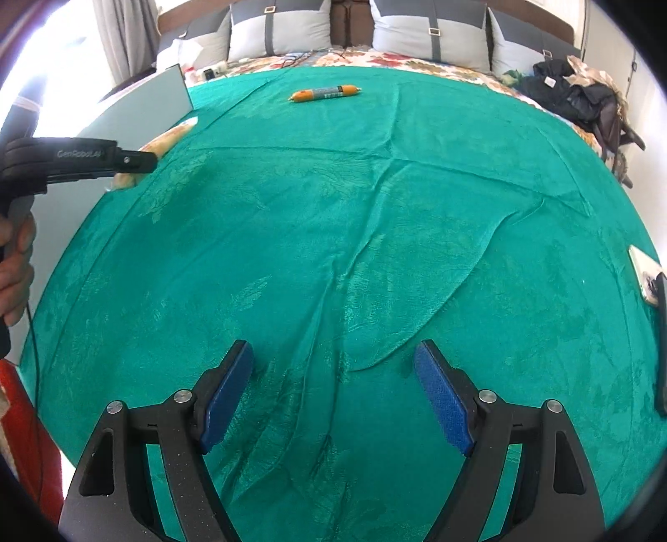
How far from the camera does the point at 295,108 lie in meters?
0.278

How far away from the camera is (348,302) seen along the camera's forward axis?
0.134m

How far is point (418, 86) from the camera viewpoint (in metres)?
0.323

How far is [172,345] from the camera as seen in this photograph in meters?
0.125

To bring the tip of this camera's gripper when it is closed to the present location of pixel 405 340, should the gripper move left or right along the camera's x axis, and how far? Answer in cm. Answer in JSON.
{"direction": "right", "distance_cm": 3.6}

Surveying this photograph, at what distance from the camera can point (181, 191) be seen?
202 mm

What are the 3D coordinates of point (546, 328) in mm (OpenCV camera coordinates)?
(133, 32, 115)

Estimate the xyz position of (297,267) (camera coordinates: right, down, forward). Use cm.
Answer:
(-1.9, -0.5, 14.8)

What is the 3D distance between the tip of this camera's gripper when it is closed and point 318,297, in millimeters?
28

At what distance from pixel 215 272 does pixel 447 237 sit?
0.489 ft

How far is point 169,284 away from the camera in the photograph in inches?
5.83

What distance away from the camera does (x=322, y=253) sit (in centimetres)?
15.2

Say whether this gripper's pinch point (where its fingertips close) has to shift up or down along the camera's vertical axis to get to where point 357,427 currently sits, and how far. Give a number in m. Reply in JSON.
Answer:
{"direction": "down", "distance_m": 0.031}

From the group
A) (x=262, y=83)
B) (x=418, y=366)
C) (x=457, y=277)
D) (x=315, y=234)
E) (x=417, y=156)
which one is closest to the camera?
(x=418, y=366)

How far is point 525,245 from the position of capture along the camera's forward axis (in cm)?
14.6

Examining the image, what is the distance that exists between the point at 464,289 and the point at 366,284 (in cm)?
5.7

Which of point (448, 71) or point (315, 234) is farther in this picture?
point (448, 71)

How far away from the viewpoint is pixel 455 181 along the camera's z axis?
0.183m

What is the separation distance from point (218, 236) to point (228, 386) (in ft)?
0.374

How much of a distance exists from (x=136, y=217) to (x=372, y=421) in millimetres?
253

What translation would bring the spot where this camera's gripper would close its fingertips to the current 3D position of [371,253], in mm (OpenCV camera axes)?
(23, -50, 21)

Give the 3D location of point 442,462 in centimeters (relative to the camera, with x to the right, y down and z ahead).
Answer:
(5.2, 8.6, 8.8)

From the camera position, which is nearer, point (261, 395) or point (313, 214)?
point (261, 395)

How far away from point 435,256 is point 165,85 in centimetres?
45.1

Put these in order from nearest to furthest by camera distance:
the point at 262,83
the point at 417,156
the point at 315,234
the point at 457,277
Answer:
the point at 457,277, the point at 315,234, the point at 417,156, the point at 262,83

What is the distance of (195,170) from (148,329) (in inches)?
6.53

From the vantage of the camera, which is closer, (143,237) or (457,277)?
(457,277)
